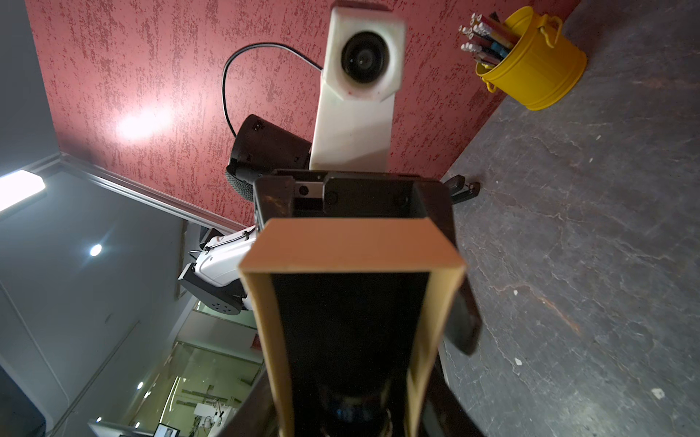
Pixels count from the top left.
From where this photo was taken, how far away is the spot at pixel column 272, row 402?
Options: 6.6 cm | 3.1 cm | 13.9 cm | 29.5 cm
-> 6.6 cm
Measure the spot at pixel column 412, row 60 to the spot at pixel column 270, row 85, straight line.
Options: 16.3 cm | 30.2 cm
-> 30.2 cm
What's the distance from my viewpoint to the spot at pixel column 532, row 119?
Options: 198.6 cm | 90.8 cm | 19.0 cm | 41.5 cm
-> 41.5 cm
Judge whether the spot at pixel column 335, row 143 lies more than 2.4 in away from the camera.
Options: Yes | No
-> Yes
